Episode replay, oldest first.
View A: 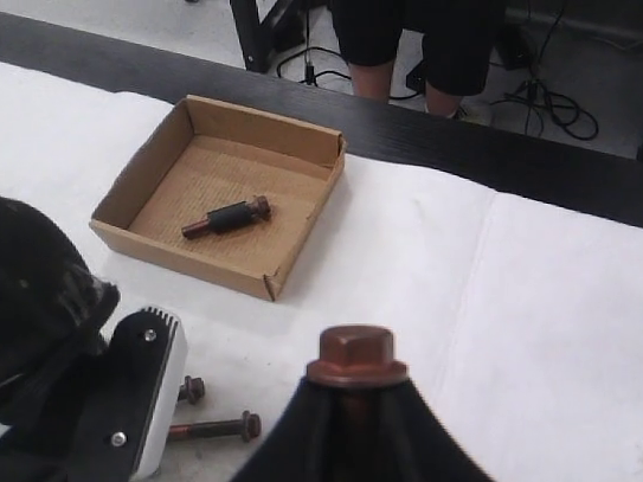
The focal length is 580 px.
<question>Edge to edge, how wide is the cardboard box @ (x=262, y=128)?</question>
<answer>6.5 inches</answer>
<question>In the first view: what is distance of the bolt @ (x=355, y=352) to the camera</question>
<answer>4.3 inches</answer>
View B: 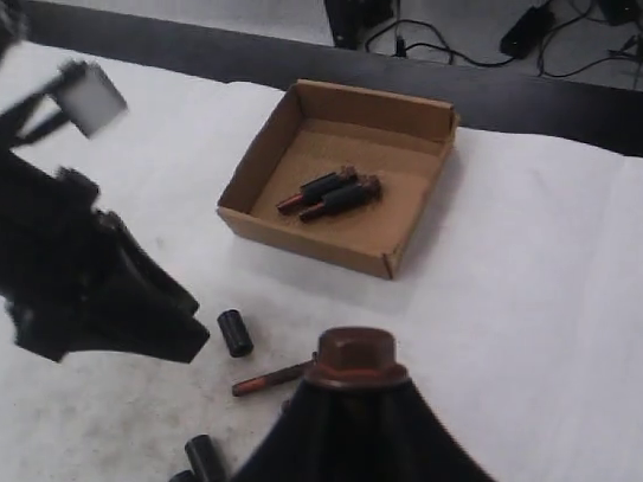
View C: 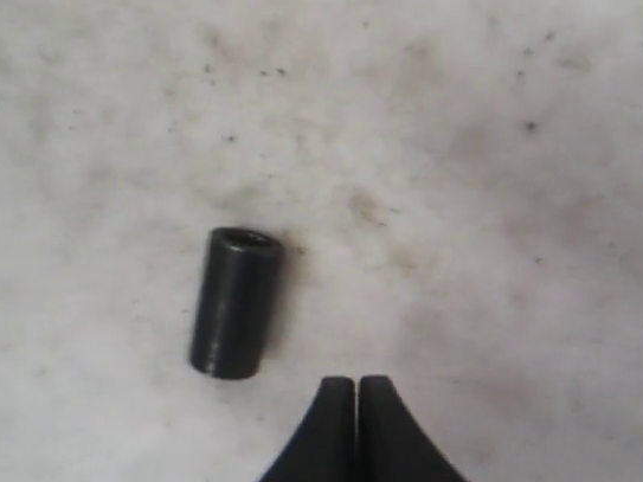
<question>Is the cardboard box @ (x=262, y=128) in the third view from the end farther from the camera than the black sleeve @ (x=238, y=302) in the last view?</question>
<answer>yes</answer>
